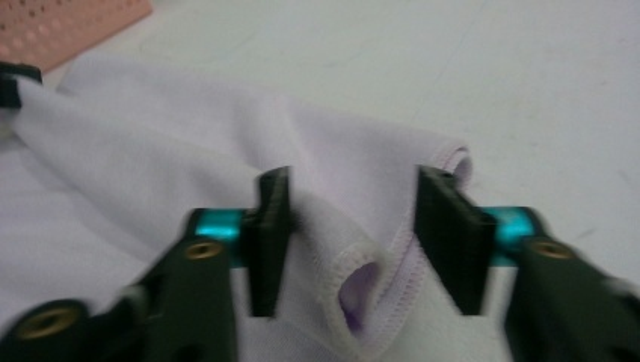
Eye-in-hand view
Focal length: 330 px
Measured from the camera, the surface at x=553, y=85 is 20.7 cm away.
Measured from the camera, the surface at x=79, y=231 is 20.3 cm away.
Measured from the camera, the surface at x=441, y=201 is 8.1 cm away.
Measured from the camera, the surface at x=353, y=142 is 17.0 cm away.
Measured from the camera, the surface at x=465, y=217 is 7.1 cm away.
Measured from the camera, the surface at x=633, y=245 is 13.6 cm away.
